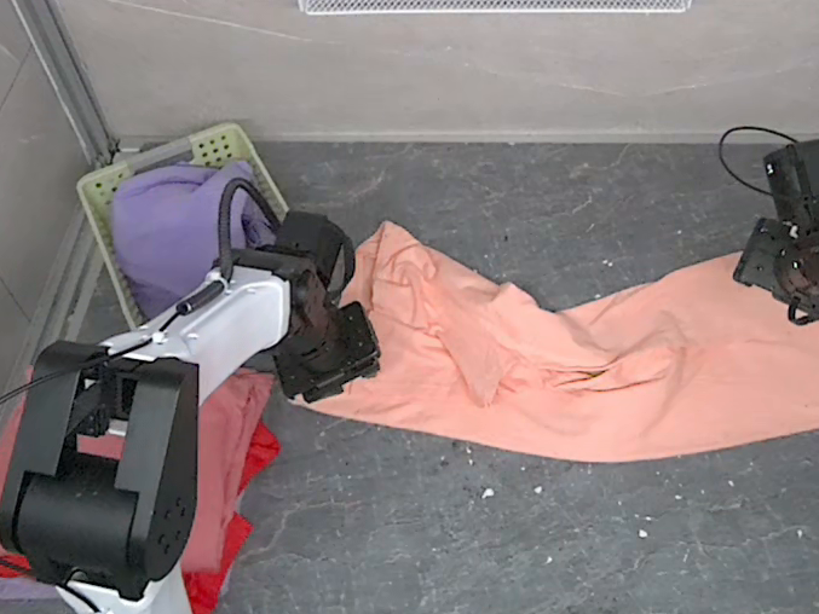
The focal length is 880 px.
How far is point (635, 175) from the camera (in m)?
1.19
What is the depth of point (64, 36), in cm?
111.6
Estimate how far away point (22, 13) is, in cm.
105.9
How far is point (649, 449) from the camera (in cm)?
93.9
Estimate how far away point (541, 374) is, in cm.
98.3
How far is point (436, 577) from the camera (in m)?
0.86
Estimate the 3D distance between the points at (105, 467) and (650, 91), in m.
0.88
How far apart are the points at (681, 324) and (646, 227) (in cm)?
16.0
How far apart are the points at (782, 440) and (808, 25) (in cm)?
51.9
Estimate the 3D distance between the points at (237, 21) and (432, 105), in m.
0.28
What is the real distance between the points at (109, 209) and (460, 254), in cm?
43.7
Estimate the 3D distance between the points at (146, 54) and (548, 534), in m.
0.79
